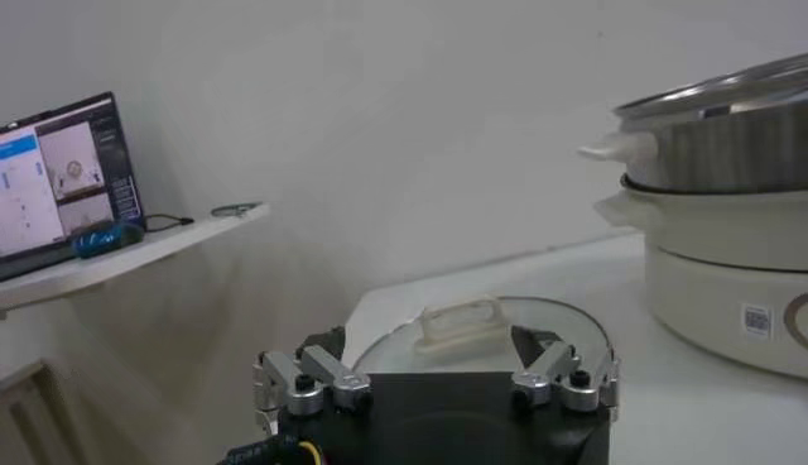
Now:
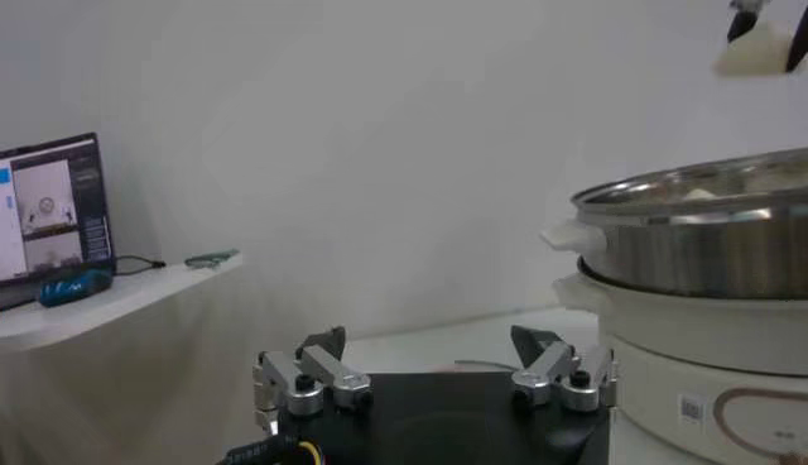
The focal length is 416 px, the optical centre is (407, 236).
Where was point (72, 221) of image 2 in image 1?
[100, 183]
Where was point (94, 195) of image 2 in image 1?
[117, 155]
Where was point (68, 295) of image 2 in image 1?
[102, 246]
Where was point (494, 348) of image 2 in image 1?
[529, 284]
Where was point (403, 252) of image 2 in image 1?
[430, 194]
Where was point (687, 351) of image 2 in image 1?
[752, 257]
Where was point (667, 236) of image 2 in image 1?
[728, 128]
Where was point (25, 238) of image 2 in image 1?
[58, 203]
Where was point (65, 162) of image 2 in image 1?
[86, 124]
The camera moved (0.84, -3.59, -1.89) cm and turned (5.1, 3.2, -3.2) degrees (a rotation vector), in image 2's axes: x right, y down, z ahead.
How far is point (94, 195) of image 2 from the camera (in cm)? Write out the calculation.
In image 1: (117, 155)
Lens distortion: small
Corrected for the turn = (117, 155) rotated by (-5.1, -3.2, 3.2) degrees = (90, 173)
Disparity in y = 173 - 195 = -22 px
Pixels from centre = 173 - 236 = -63 px
Depth = (focal length * move down - pixels from centre * move ahead) / disparity = (416 * (-3.59) - (-63) * (-1.89)) / (-22) = (-1493.44 - 119.07) / (-22) = -1612.51 / (-22) = 73.3 cm
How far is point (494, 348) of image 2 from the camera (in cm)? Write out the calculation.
In image 1: (529, 284)
Lens distortion: small
Corrected for the turn = (529, 284) rotated by (-5.1, -3.2, 3.2) degrees = (502, 327)
Disparity in y = 327 - 348 = -21 px
Pixels from centre = 327 - 236 = 91 px
Depth = (focal length * move down - pixels from centre * move ahead) / disparity = (416 * (-3.59) - 91 * (-1.89)) / (-21) = (-1493.44 - (-171.99)) / (-21) = -1321.45 / (-21) = 62.9 cm
